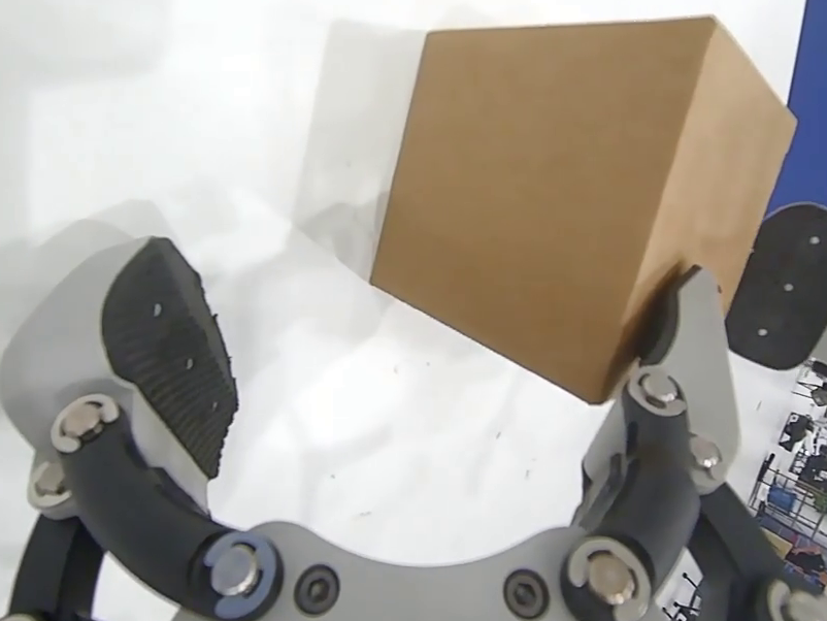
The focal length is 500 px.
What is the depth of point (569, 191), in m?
0.113
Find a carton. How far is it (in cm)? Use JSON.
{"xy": [567, 195], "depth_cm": 11.4}
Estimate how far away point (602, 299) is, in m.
0.109
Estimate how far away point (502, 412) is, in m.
0.241
